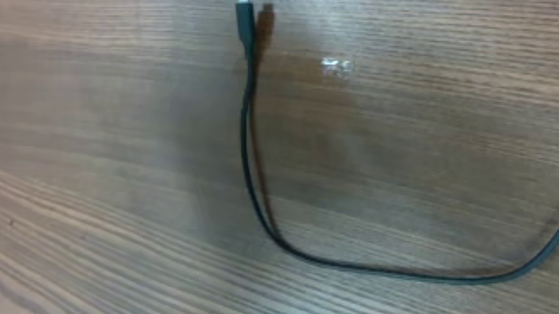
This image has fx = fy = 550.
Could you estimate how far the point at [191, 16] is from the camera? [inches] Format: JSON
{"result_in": 16.0}
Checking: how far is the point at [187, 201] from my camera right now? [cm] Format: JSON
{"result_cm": 41.0}
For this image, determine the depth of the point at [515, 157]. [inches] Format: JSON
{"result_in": 10.7}
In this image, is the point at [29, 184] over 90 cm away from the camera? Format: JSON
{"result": false}
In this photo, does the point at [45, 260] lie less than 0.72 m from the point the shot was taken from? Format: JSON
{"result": true}
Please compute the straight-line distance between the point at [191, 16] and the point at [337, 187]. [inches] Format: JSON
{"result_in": 6.5}
